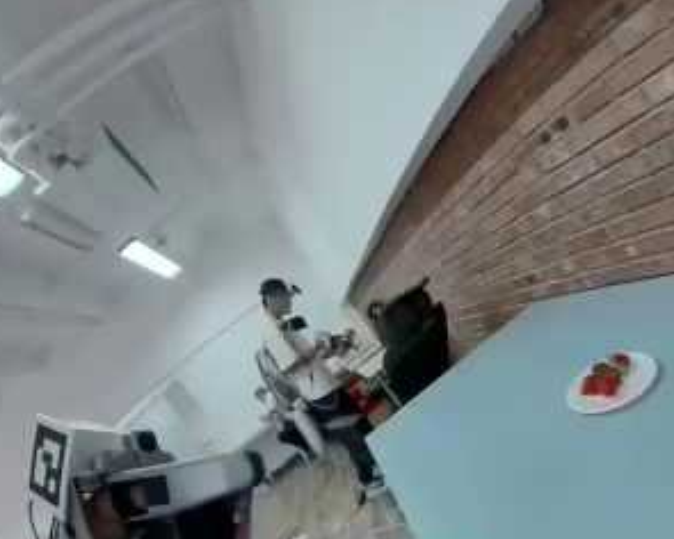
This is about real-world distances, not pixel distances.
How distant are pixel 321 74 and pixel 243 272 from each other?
3.491m

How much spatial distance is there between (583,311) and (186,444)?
497.1 cm

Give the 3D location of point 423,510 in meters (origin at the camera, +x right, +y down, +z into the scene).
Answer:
(0.120, 0.386, 0.458)

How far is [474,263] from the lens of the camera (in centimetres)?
144.4

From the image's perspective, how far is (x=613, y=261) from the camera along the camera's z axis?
2.400 ft

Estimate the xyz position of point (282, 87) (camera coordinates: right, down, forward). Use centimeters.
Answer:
(-34.0, -101.2, 202.9)

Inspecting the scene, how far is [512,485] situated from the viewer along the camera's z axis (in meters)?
0.363

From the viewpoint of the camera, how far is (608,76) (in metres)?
0.559

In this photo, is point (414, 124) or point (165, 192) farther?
point (165, 192)

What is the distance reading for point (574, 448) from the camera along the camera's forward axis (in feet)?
1.113

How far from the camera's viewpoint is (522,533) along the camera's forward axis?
0.901 ft

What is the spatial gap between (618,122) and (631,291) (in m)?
0.403

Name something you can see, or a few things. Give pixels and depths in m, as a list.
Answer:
- plate (638, 375): 0.356 m

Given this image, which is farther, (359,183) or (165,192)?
(165,192)

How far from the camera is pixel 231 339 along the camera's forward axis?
180.13 inches

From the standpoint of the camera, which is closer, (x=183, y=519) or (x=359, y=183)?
(x=183, y=519)

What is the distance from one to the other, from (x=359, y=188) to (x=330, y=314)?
112.05 inches

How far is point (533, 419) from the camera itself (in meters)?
0.474
